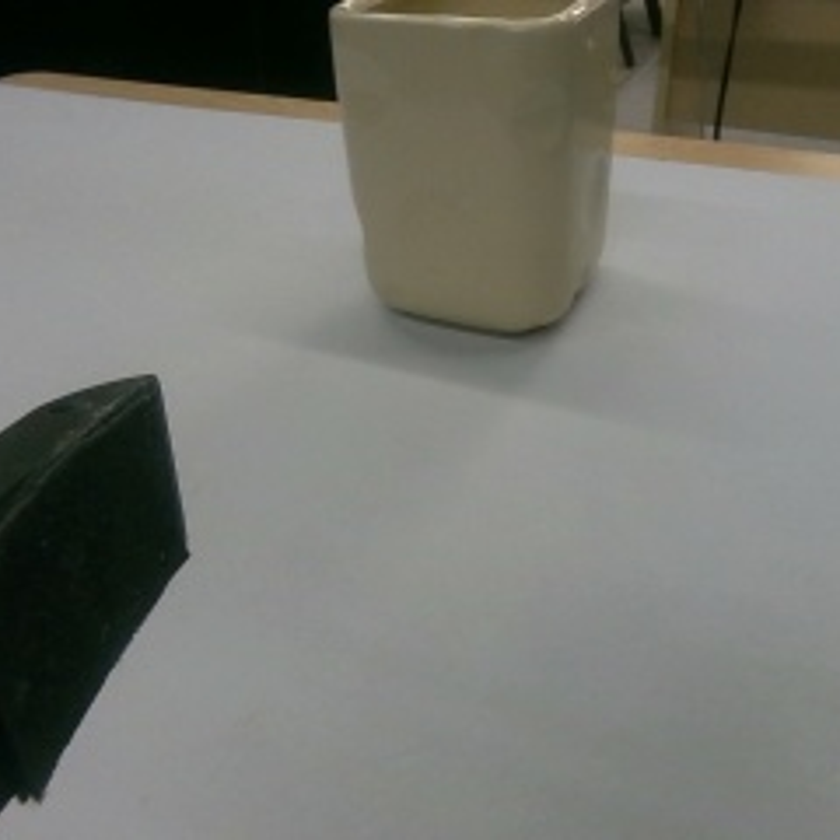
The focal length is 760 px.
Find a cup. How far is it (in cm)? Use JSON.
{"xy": [474, 78], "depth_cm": 22.7}
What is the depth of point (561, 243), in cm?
26.6
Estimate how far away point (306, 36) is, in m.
1.452
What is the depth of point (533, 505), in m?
0.220
